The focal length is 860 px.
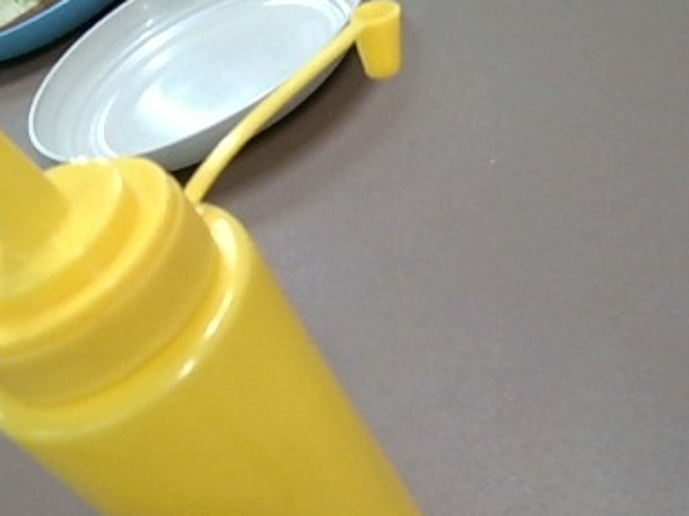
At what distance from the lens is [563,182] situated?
0.322m

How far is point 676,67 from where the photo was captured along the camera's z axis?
0.347 m

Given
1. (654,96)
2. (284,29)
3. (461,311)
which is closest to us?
(461,311)

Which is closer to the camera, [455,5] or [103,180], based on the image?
[103,180]

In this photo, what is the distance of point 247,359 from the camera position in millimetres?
116

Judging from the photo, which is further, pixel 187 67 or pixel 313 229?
pixel 187 67

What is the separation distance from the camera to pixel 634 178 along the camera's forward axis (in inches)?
12.22

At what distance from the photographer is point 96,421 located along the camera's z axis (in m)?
0.111

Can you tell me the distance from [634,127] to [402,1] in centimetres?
18.4

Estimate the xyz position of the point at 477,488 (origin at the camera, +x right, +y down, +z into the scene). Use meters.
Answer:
(0.038, 0.066, 0.241)

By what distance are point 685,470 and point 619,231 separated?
0.318ft

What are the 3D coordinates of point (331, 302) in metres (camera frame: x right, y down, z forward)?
(-0.005, 0.017, 0.321)

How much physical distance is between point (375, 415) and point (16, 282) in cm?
18.3

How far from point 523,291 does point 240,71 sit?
0.238 m

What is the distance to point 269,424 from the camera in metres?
0.122

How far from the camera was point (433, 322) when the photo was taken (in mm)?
295

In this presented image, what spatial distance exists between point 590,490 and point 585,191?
0.125 meters

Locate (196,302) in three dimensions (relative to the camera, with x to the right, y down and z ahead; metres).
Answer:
(-0.019, 0.006, 0.111)

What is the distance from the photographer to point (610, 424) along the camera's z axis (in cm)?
24.1

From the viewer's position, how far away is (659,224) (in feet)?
0.951

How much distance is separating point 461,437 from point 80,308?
0.173 m

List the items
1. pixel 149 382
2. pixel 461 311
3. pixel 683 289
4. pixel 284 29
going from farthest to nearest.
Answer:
pixel 284 29 → pixel 461 311 → pixel 683 289 → pixel 149 382

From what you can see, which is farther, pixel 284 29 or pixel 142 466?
pixel 284 29
